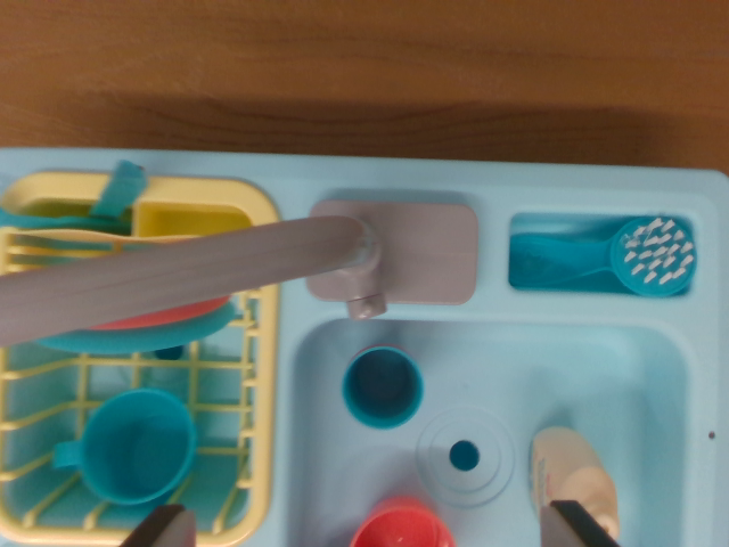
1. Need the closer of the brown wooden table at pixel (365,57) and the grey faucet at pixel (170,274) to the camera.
Should be the grey faucet.
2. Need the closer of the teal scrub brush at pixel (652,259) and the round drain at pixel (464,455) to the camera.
Should be the teal scrub brush.
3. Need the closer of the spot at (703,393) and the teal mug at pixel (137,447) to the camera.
Should be the spot at (703,393).
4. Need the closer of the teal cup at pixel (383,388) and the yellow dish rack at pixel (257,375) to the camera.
Should be the yellow dish rack.
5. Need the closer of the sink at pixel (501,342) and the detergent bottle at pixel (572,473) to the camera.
Should be the detergent bottle.
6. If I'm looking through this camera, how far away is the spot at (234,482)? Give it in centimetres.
I'd say 38.9 cm.
